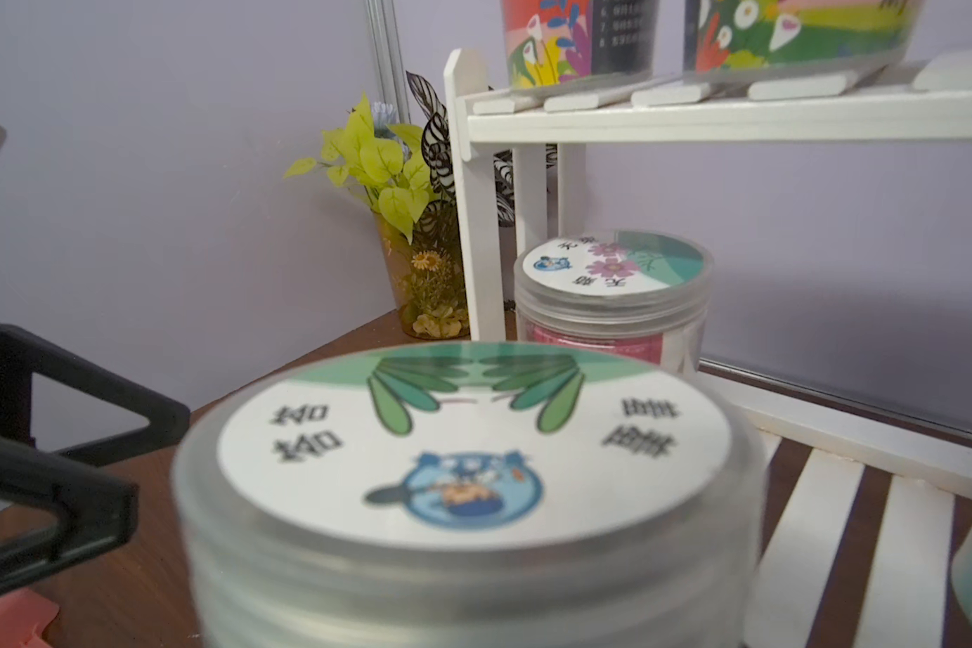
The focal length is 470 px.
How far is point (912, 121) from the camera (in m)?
0.11
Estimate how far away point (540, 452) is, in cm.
6.4
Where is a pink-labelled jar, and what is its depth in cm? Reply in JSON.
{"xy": [613, 292], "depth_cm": 19.0}
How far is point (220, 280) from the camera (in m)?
0.61
